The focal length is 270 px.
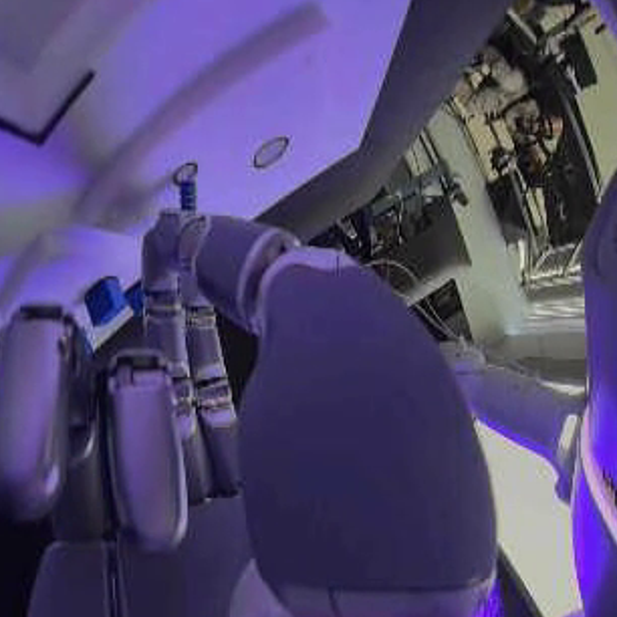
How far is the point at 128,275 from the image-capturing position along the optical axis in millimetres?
148

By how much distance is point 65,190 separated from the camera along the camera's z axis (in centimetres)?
6.8

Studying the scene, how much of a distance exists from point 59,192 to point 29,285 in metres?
0.051

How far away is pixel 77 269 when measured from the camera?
0.105 meters

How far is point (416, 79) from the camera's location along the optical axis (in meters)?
0.173

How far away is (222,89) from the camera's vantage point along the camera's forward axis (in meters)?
0.079

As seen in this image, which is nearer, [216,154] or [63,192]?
[63,192]

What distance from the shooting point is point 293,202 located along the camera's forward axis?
0.916ft

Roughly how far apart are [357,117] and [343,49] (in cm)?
8.0

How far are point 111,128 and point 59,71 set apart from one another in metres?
0.043

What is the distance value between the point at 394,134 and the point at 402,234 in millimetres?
1365

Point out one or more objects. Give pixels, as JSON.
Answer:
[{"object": "peg", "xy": [182, 188]}]

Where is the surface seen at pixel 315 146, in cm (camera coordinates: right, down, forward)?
(0.7, -8.9, 17.7)

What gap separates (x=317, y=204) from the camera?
35.6 cm

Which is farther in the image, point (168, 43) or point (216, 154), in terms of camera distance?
point (216, 154)

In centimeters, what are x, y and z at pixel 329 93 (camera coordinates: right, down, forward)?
(1.4, -9.0, 12.9)

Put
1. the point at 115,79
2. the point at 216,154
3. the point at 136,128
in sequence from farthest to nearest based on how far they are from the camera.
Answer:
the point at 216,154 > the point at 136,128 > the point at 115,79

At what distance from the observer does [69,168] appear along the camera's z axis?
6.3 centimetres
